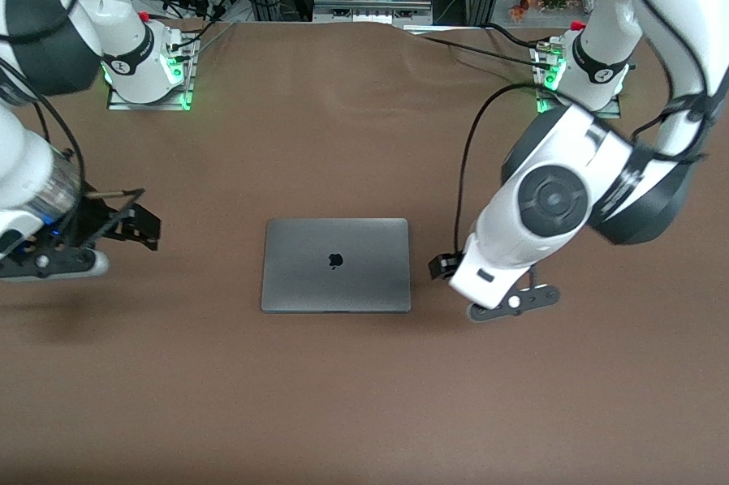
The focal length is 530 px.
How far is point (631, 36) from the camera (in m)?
1.049
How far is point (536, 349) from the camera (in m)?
1.067
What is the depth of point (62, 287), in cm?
110.8
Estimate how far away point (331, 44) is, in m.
1.296
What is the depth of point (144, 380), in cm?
104.6
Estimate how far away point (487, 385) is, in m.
1.045
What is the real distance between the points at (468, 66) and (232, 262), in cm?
73.9
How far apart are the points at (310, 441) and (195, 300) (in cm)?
37.7
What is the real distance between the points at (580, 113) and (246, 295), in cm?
75.2
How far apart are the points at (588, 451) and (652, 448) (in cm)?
12.1
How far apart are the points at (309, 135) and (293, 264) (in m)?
0.330
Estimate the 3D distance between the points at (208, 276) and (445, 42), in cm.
79.8
